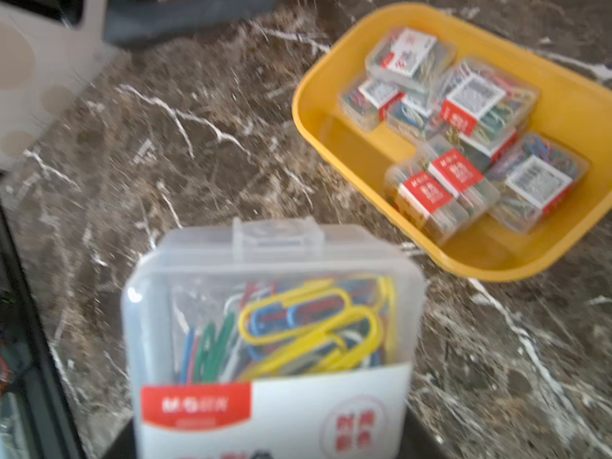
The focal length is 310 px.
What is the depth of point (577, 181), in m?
0.242
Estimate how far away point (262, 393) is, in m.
0.052
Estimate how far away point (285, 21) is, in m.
0.447
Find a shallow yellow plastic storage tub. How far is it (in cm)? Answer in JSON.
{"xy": [583, 116], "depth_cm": 23.7}
